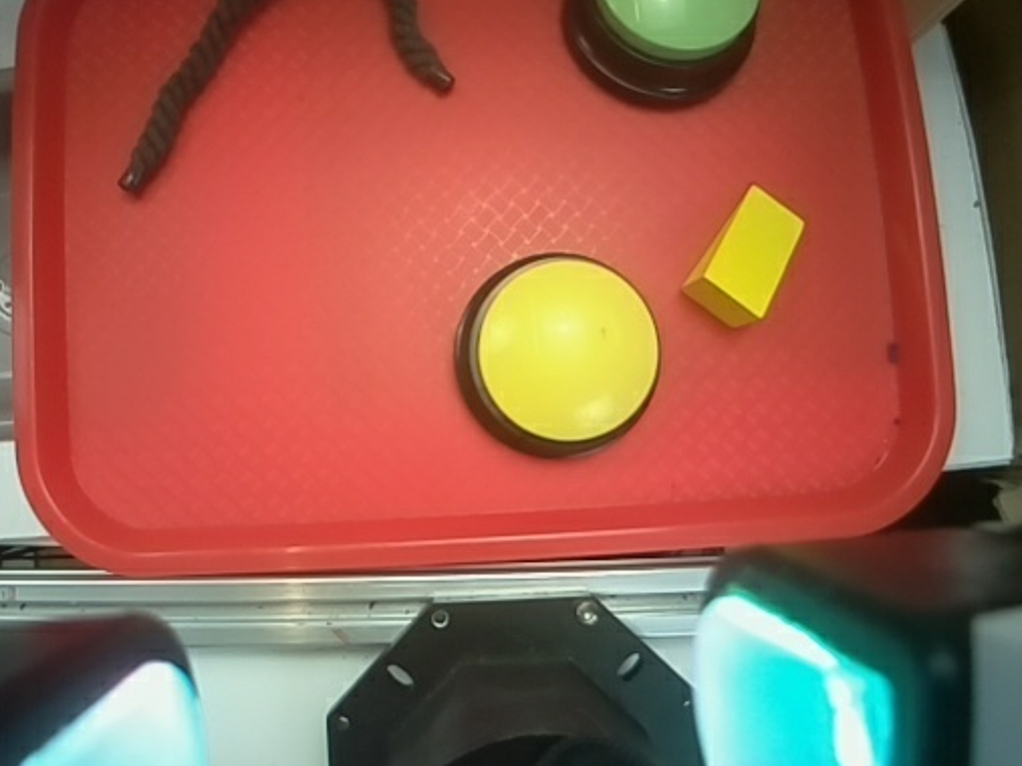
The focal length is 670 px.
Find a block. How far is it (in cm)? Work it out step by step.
Location: (746, 257)
Edge pixels: (716, 238), (781, 283)
Span in the image = √((781 - 716)² + (283 - 238)²) = 79 px
True span ≈ 3.4 cm
Depth = focal length × true span / span in the image = 670 × 3.4 / 79 = 28.8 cm
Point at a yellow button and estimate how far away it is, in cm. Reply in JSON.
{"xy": [565, 349], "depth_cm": 26.2}
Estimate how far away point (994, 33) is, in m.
0.287
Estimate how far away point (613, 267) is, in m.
0.295
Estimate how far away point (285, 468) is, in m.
0.288
